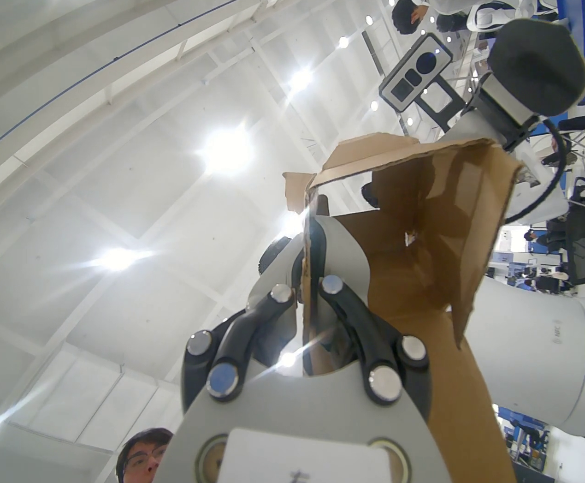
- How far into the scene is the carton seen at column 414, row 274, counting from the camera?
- 0.18 metres.
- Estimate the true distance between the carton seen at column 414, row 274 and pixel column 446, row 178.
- 0.09 metres.
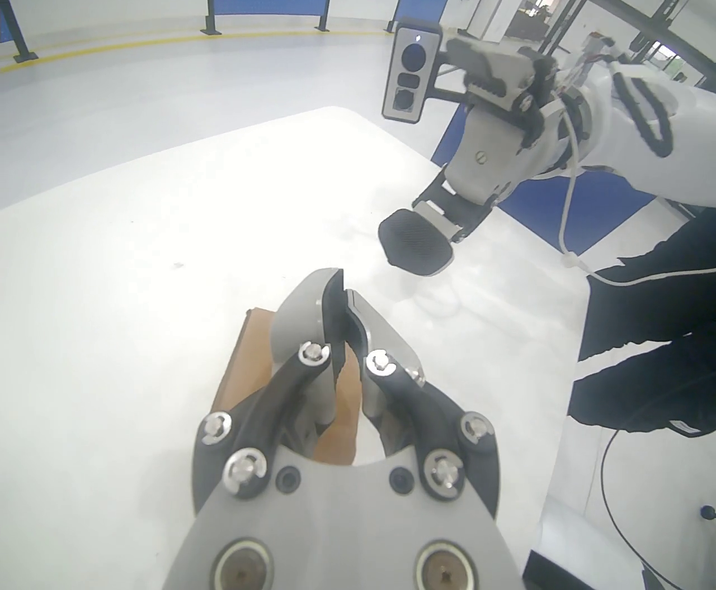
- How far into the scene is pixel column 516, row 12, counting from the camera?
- 4.18 metres.
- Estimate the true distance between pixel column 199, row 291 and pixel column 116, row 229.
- 0.12 metres.
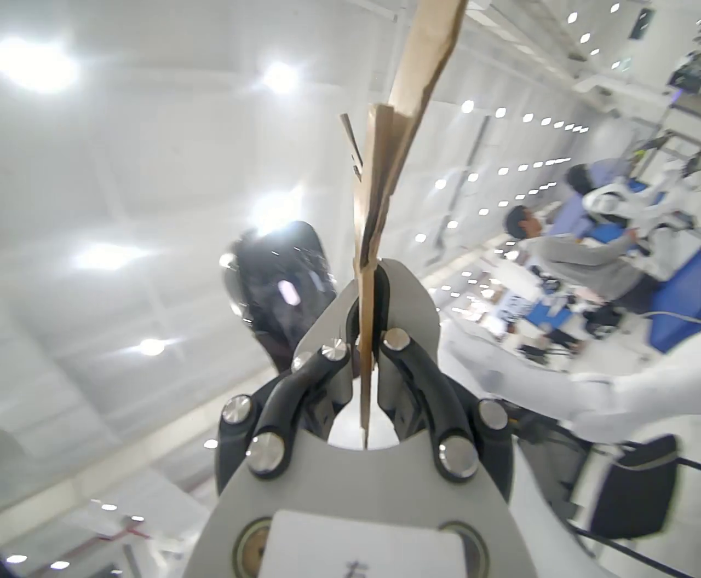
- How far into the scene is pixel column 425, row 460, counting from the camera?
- 0.06 metres.
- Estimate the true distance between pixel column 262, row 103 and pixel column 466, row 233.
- 5.67 metres.
